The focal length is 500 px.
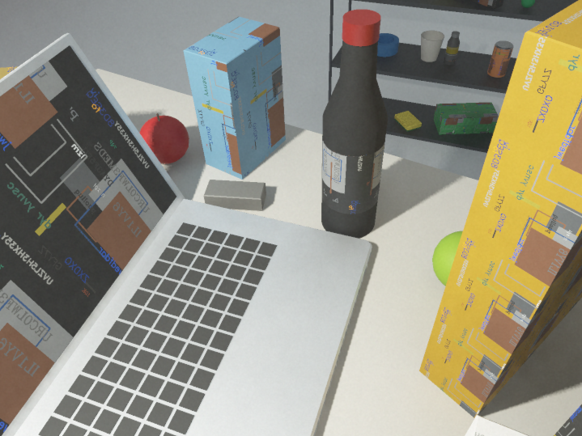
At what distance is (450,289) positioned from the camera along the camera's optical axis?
33.9 centimetres

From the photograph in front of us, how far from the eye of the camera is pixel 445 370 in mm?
395

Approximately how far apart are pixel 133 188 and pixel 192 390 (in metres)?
0.218

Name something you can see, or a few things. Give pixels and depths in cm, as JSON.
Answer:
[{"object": "box", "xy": [238, 94], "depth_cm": 53.9}, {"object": "block", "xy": [235, 194], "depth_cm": 56.6}, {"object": "bottle", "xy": [354, 132], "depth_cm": 43.8}, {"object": "laptop", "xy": [129, 293], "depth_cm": 48.3}]

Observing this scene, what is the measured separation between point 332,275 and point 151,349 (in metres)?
0.183

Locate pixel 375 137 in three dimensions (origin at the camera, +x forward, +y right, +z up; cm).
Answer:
(44.8, 7.6, 7.2)

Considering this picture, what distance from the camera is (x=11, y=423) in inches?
15.28

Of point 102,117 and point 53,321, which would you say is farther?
point 102,117

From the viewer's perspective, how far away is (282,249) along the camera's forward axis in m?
0.516

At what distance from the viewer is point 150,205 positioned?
531mm

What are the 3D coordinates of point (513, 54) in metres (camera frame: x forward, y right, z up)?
(2.625, 1.170, 0.860)

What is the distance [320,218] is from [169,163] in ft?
0.717

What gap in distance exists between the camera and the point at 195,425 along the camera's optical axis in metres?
0.390

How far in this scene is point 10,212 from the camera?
1.316 feet

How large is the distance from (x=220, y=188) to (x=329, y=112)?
0.601 feet

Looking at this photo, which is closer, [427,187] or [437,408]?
[437,408]

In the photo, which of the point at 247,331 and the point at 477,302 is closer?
the point at 477,302

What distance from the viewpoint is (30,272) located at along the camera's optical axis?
16.17 inches
